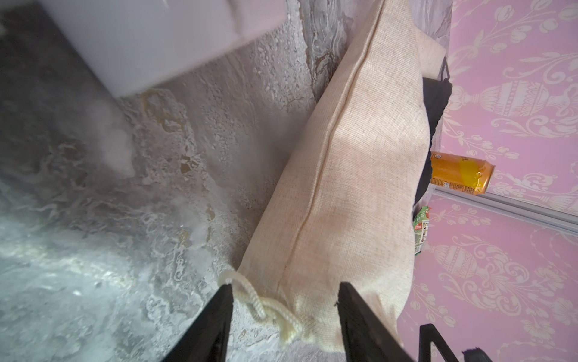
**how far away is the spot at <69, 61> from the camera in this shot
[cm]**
around 7.7 cm

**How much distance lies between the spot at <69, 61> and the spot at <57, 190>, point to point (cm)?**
around 4.8 cm

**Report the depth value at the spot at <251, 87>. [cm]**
around 13.1 cm

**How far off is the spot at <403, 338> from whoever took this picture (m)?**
around 0.540 m

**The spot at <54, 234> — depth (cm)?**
around 8.7 cm

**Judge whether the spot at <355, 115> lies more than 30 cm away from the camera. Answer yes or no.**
no

